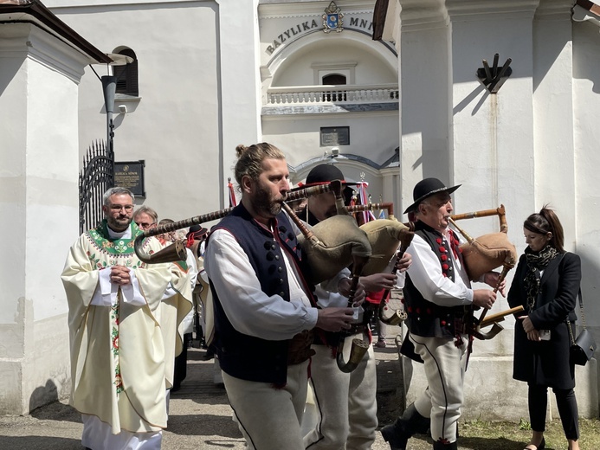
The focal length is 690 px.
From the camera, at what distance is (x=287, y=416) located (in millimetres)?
3033

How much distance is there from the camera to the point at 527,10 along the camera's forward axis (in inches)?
231

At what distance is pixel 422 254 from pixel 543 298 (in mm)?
1252

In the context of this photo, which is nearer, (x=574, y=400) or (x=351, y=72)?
(x=574, y=400)

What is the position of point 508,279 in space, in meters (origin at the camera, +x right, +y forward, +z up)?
(1.75, 5.83, -0.46)

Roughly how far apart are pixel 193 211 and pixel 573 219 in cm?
1398

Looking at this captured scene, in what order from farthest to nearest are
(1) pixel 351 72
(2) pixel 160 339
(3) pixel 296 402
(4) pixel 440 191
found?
(1) pixel 351 72 > (2) pixel 160 339 > (4) pixel 440 191 > (3) pixel 296 402

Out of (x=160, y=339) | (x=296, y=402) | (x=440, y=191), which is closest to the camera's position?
(x=296, y=402)

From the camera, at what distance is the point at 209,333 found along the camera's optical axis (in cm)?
363

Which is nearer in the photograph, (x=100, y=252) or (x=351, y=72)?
(x=100, y=252)

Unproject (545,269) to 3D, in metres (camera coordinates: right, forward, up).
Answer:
(1.82, 5.13, -0.33)

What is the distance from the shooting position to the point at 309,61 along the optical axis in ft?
73.8

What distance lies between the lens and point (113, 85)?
35.1 ft

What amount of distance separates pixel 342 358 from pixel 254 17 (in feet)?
57.2

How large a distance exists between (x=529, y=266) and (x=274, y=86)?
17606 millimetres

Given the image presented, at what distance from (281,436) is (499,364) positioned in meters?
3.28

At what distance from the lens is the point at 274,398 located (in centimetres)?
302

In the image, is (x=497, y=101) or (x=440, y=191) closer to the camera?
(x=440, y=191)

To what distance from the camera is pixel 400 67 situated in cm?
651

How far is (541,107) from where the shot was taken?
19.5 ft

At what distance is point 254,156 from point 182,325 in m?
4.16

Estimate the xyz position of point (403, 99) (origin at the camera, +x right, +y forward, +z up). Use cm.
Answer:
(94, 637, 115)

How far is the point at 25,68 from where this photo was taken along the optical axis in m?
6.52
